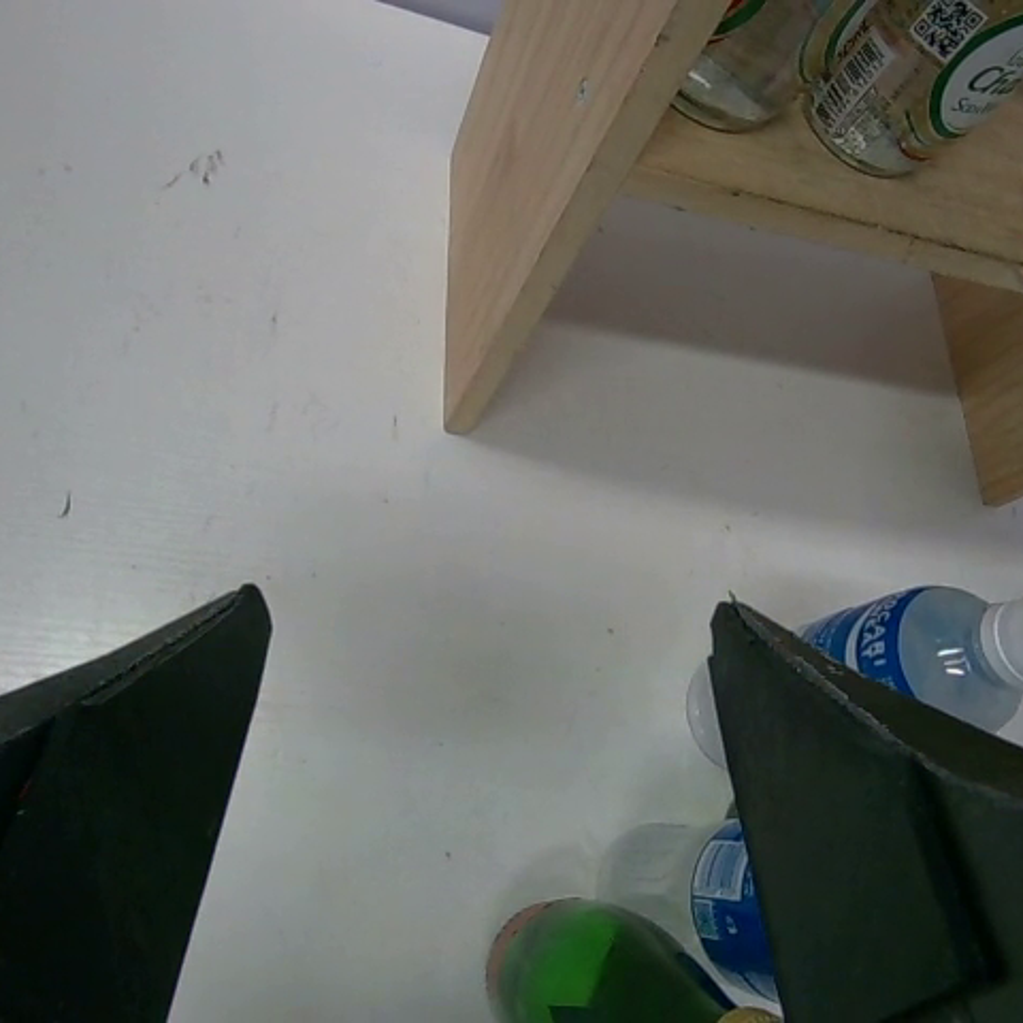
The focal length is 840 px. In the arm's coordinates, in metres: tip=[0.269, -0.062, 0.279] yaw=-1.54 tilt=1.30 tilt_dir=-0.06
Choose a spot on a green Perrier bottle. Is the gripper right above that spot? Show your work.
Green Perrier bottle: at (572, 960)
Going straight down, the gripper lands at: (316, 769)
Error right in the image ~ 0.087 m
Error up in the image ~ -0.072 m
Image right, in the arm's axes = (cos(yaw), sin(yaw)) = (cos(-1.54), sin(-1.54)) = (0.031, -1.000)
Image up, in the arm's axes = (-sin(yaw), cos(yaw)) = (1.000, 0.031)
Move = error right * image right + error up * image up = 0.087 * (0.031, -1.000) + (-0.072) * (1.000, 0.031) = (-0.069, -0.089) m
Target = tip + move = (0.269, -0.062) + (-0.069, -0.089) = (0.200, -0.151) m
Length of the move = sqrt((-0.069)**2 + (-0.089)**2) = 0.113 m
Lined up (within 0.02 m)? 0.113 >= 0.02, so no
